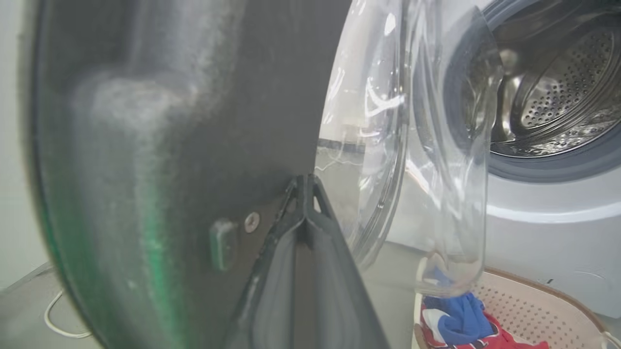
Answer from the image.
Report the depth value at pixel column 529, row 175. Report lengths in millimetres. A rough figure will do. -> Depth: 430 mm.
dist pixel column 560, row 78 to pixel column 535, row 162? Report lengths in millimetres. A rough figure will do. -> Roughly 369 mm in a straight line.
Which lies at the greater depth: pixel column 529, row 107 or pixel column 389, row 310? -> Pixel column 529, row 107, by depth.
